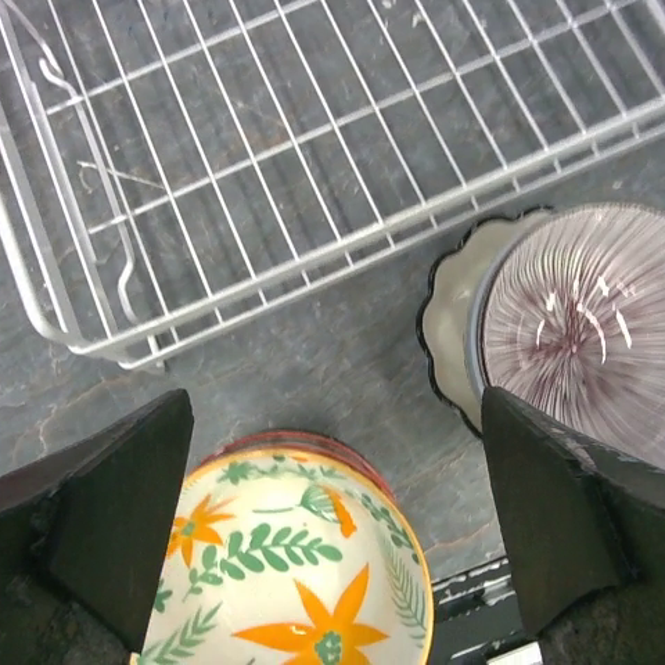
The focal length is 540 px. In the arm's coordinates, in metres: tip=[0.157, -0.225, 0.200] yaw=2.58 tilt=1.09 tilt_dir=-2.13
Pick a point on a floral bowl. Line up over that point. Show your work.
Floral bowl: pixel (295, 564)
Going straight down, the gripper lands at: (339, 425)
Offset right in the image ≈ -0.021 m
Offset up in the image ≈ -0.066 m
Image right, in the arm's axes = (cos(yaw), sin(yaw)) = (cos(2.58), sin(2.58)) = (-0.846, 0.533)
Image up, in the arm's axes = (-sin(yaw), cos(yaw)) = (-0.533, -0.846)
Move = offset right · image right + offset up · image up = -0.021 · (-0.846, 0.533) + (-0.066) · (-0.533, -0.846) = (0.053, 0.045) m
Goal = tip + move = (0.157, -0.225) + (0.053, 0.045) = (0.210, -0.180) m
Length of the move = √(0.053² + 0.045²) = 0.070 m
Lined up to begin with (within 0.02 m)? 0.070 ≥ 0.02, so no
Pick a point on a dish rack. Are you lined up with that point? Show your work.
Dish rack: pixel (197, 162)
Going straight down, the gripper lands at: (339, 425)
Offset right in the image ≈ -0.094 m
Offset up in the image ≈ 0.175 m
Image right, in the arm's axes = (cos(yaw), sin(yaw)) = (cos(2.58), sin(2.58)) = (-0.846, 0.533)
Image up, in the arm's axes = (-sin(yaw), cos(yaw)) = (-0.533, -0.846)
Move = offset right · image right + offset up · image up = -0.094 · (-0.846, 0.533) + 0.175 · (-0.533, -0.846) = (-0.014, -0.198) m
Goal = tip + move = (0.157, -0.225) + (-0.014, -0.198) = (0.143, -0.423) m
Length of the move = √((-0.014)² + (-0.198)²) = 0.198 m
Lined up (within 0.02 m)? 0.198 ≥ 0.02, so no
